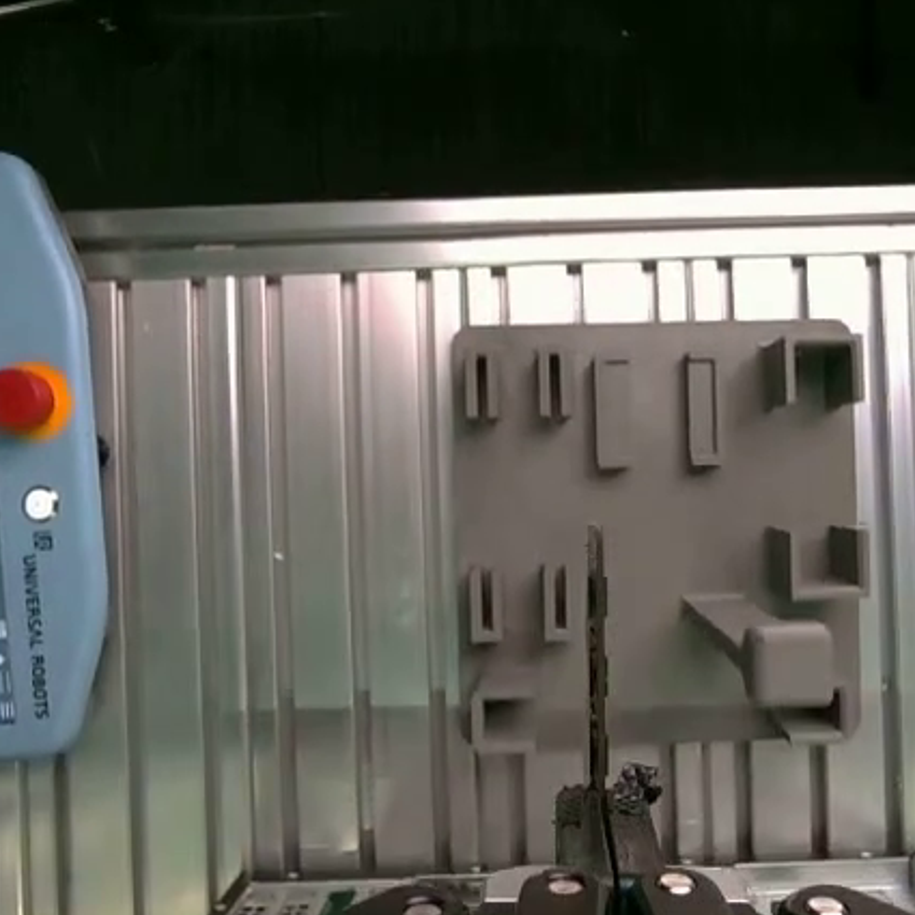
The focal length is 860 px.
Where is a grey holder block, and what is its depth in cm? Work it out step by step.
Position in the image: (814, 569)
Opposite edges: (769, 565), (868, 562)
Size in the image = √((868 - 769)² + (565 - 562)²) = 99 px
Real size ≈ 4.7 cm
Depth = focal length · real size / size in the image = 860 · 4.7 / 99 = 40.8 cm
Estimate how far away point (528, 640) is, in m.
0.440
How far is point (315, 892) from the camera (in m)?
0.417
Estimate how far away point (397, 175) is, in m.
1.245
